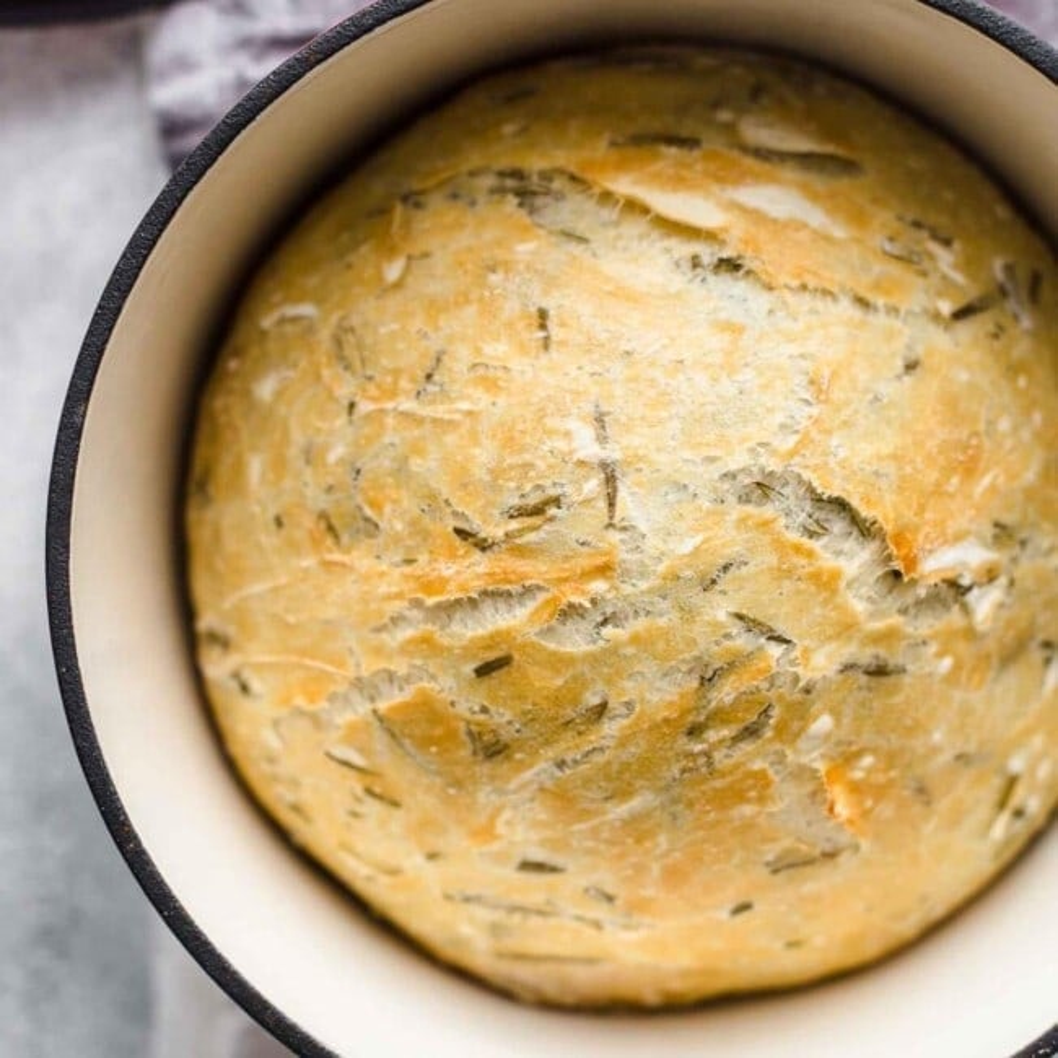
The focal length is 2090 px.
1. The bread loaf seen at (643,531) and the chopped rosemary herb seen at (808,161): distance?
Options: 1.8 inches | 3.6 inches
3.6 inches
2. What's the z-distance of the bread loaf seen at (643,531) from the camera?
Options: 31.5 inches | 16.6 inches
16.6 inches
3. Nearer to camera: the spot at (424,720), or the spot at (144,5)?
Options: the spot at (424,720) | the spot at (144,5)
the spot at (424,720)
